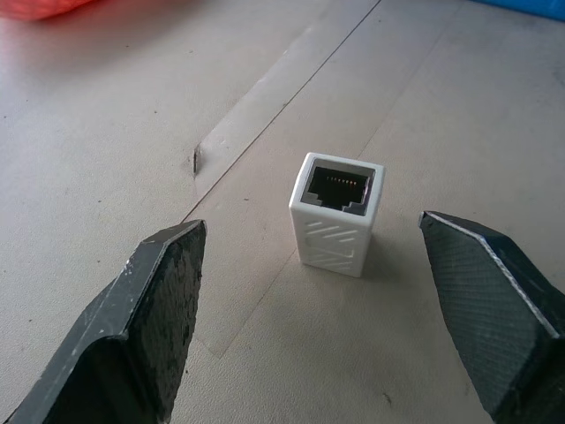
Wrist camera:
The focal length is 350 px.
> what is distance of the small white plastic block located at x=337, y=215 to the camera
The distance between the lens and the small white plastic block located at x=337, y=215 is 92 millimeters.
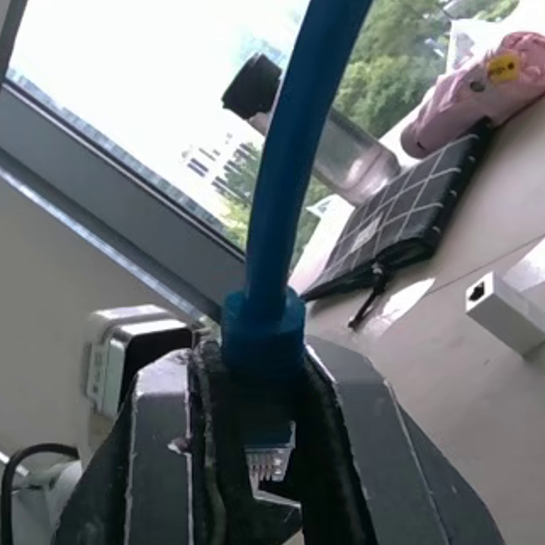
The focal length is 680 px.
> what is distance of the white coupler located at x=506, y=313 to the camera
The distance between the lens and the white coupler located at x=506, y=313 is 297 millimeters.
